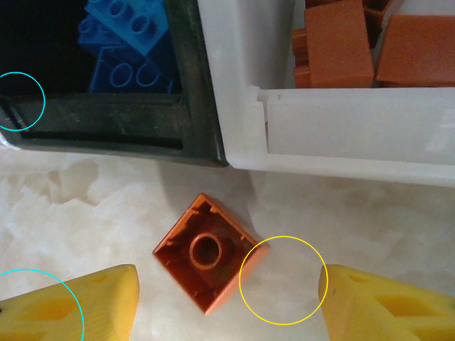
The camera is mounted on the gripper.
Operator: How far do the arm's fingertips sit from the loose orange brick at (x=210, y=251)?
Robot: 0.8 inches.
